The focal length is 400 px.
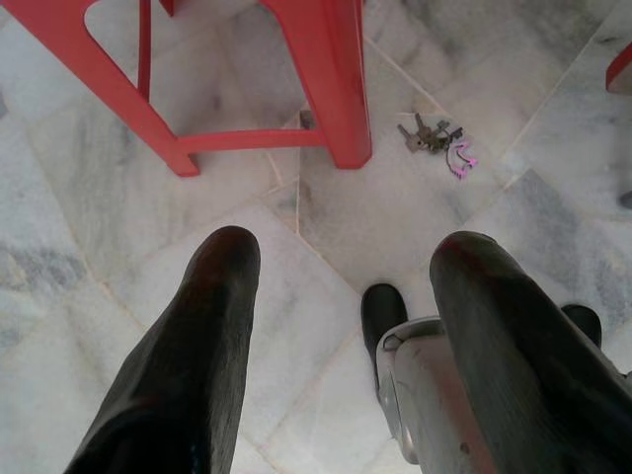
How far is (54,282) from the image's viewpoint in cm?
67.9

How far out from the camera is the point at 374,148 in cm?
64.9

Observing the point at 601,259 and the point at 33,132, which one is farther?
the point at 33,132

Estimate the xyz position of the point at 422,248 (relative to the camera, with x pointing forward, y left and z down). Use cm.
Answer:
(63.0, -16.0, 1.8)

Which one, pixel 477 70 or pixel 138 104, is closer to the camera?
pixel 138 104

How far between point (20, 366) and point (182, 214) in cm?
37.6

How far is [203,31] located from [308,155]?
0.286 metres

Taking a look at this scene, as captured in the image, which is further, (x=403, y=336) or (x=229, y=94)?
(x=229, y=94)

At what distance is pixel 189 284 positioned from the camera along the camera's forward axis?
7.6 cm

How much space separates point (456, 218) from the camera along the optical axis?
62.9 centimetres

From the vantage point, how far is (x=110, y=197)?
2.234ft

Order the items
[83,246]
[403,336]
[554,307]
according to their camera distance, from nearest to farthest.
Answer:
1. [554,307]
2. [403,336]
3. [83,246]

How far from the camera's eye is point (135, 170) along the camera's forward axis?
680 mm

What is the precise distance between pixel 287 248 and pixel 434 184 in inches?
9.96

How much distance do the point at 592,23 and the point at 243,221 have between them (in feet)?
2.105

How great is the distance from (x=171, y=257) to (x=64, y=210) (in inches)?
8.26

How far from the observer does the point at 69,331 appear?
0.670 m

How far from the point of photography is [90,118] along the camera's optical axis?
2.280ft

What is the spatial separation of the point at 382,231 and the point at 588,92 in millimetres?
390

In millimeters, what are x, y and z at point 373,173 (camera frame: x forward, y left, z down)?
(645, -86, -102)

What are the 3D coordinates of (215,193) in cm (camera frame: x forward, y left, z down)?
(66.4, 17.1, -7.2)

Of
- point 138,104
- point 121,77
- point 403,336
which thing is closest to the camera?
point 403,336

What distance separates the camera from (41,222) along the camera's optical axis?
0.689m
